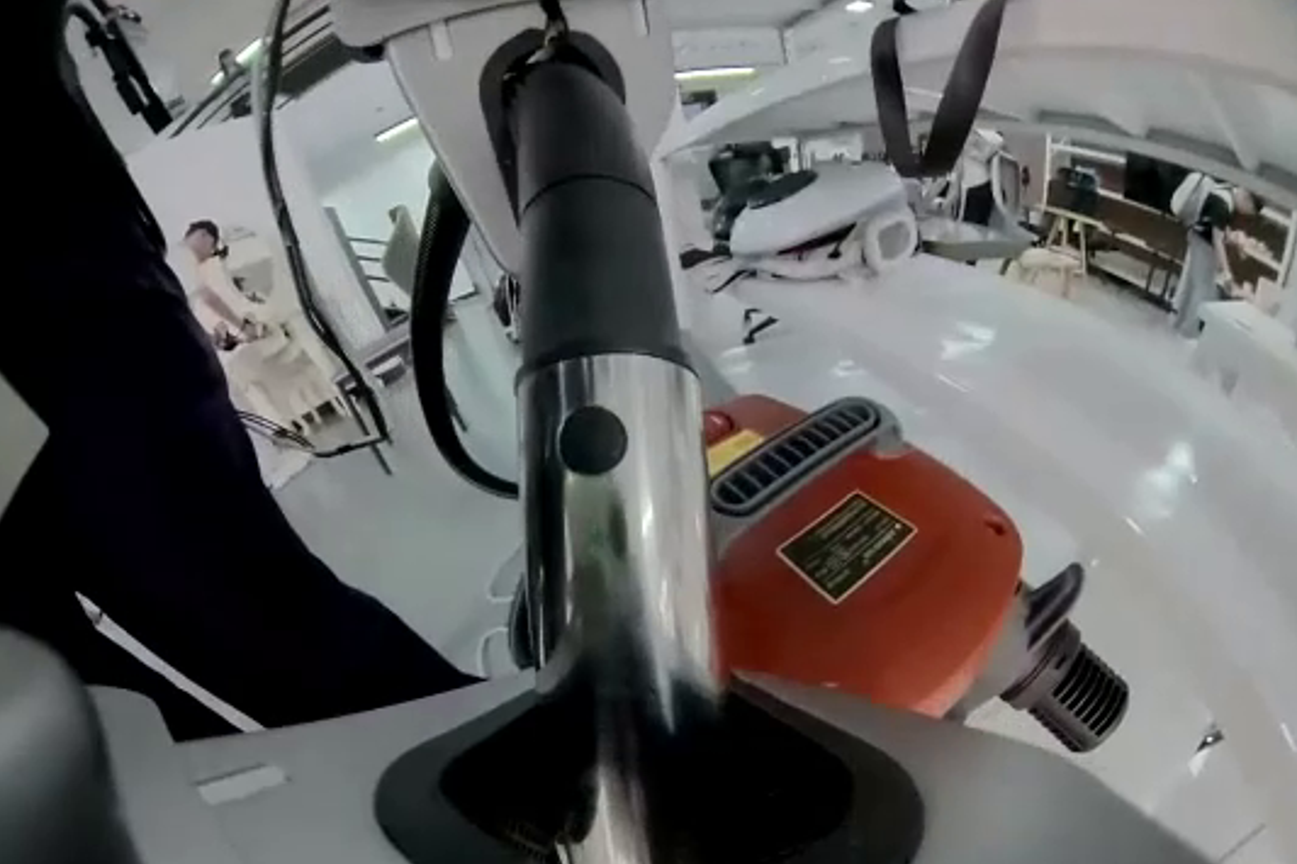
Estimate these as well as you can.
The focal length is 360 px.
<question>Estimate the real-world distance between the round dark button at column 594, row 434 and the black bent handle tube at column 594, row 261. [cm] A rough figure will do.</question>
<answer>The round dark button at column 594, row 434 and the black bent handle tube at column 594, row 261 are 5 centimetres apart.</answer>
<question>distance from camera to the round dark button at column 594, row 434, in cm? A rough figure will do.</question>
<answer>From where the picture was taken, the round dark button at column 594, row 434 is about 8 centimetres away.</answer>
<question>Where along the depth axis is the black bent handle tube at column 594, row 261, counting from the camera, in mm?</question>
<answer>The camera sees the black bent handle tube at column 594, row 261 at a depth of 88 millimetres.</answer>
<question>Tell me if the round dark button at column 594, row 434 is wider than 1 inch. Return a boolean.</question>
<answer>false</answer>
